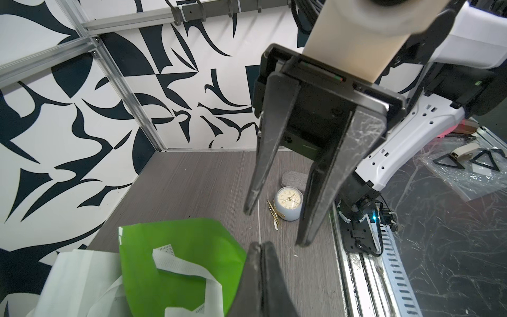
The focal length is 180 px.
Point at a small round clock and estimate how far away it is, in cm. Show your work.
Position in the image: (287, 199)
Edge pixels: (285, 219), (289, 186)
Apparent size = √((289 - 285)² + (219 - 186)²) = 33 px
Physical size ≈ 9.0 cm
Distance from the camera = focal length · physical size / apparent size = 180 · 9.0 / 33 = 49.1 cm
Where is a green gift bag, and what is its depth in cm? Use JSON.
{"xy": [203, 243], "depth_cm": 33.5}
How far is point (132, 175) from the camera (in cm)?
72.7
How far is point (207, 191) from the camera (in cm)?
61.8
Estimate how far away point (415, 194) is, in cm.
50.7
